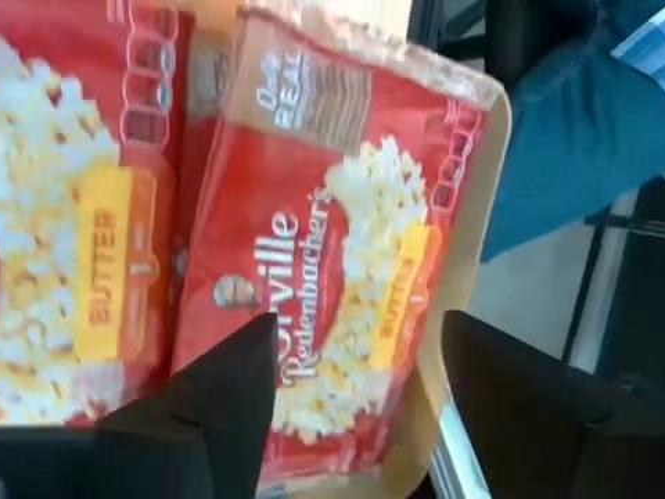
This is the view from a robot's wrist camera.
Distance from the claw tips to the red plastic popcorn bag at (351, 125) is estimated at 0.08 m.
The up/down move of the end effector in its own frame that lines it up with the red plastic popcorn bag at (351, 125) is 0.04 m up.
